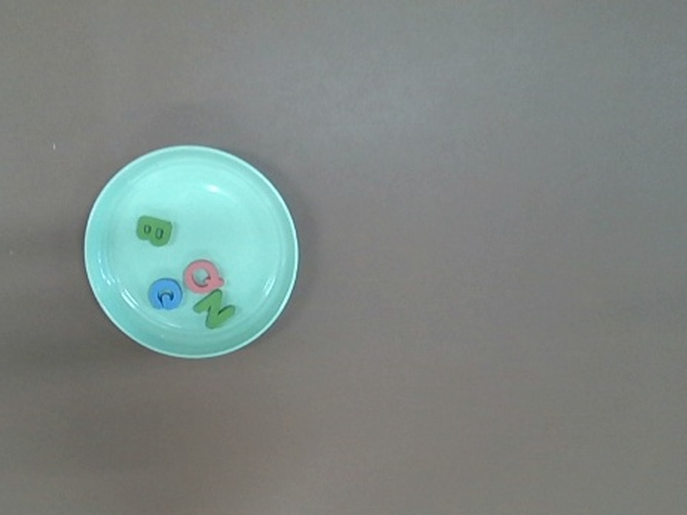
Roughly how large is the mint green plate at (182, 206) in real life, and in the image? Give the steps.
Actual size ≈ 19.7 cm
Edges: (115, 176), (266, 327)
Size in the image = √((266 − 115)² + (327 − 176)²) = 214 px
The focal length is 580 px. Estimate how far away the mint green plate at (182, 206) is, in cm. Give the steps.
Depth = focal length × actual size ÷ size in the image = 580 × 19.7 ÷ 214 = 53.4 cm
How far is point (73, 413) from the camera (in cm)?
60.5
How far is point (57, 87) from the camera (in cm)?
51.5
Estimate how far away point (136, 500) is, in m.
0.635
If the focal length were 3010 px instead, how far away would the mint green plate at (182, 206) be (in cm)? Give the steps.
Depth = focal length × actual size ÷ size in the image = 3010 × 19.7 ÷ 214 = 277.1 cm
